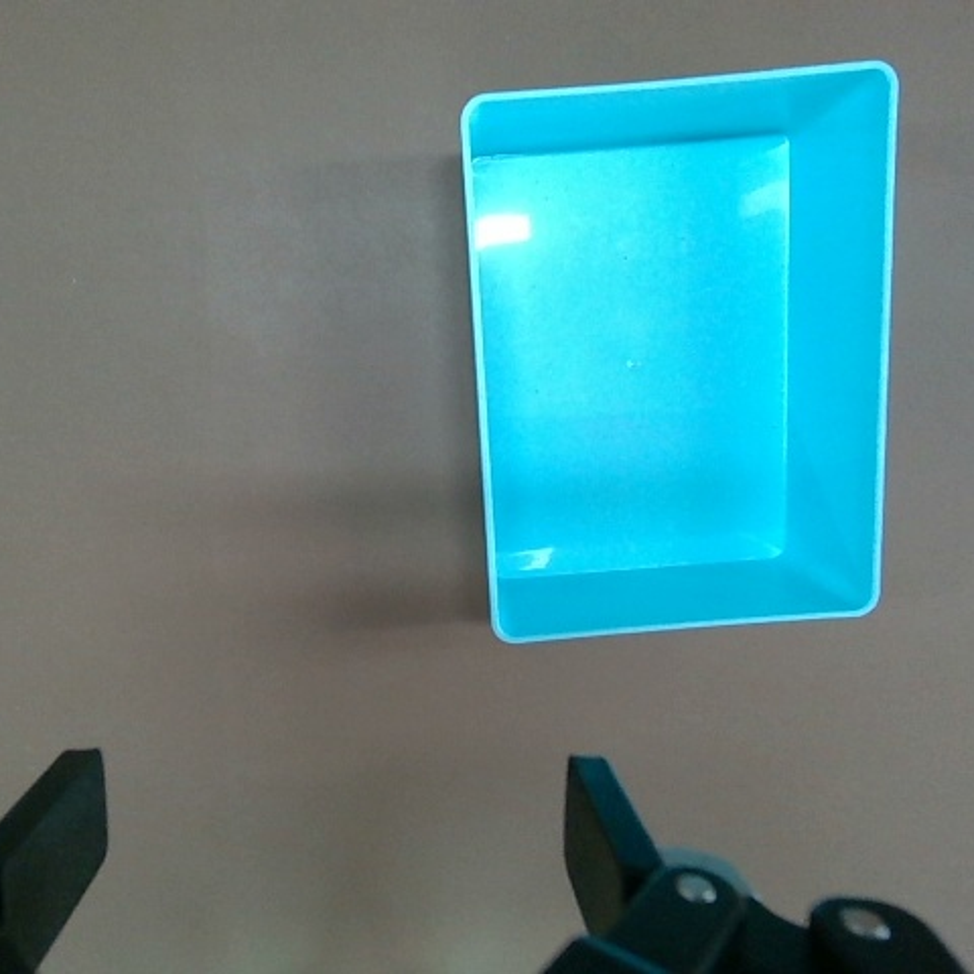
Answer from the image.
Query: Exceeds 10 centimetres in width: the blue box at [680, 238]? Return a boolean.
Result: True
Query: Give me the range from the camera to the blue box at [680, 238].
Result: I'd estimate 53.5 centimetres.
